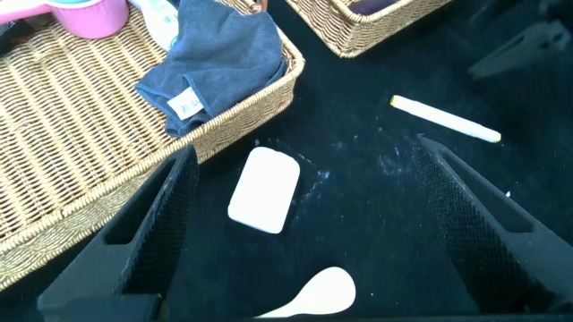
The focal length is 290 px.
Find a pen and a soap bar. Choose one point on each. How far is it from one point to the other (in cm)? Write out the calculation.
Pen: at (445, 120), depth ≈ 38.3 cm
Soap bar: at (265, 189), depth ≈ 30.5 cm
Difference in the image plane ≈ 25.0 cm
Depth difference = 38.3 − 30.5 = 7.8 cm
Distance = √(difference in the image plane² + depth difference²) = √(25.0² + 7.8²) = 26.2 cm
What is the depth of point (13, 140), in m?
0.302
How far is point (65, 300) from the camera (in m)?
0.062
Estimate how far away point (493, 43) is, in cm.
46.9
